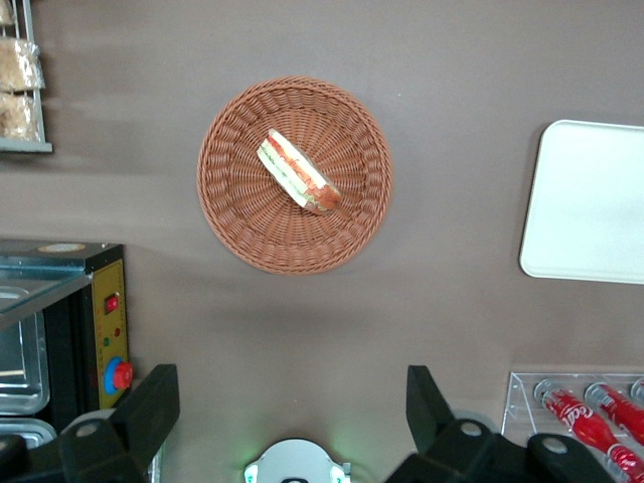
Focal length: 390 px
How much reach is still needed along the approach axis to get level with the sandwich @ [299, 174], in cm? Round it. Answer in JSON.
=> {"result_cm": 39}
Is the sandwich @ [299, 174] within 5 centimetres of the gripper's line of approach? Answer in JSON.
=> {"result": false}
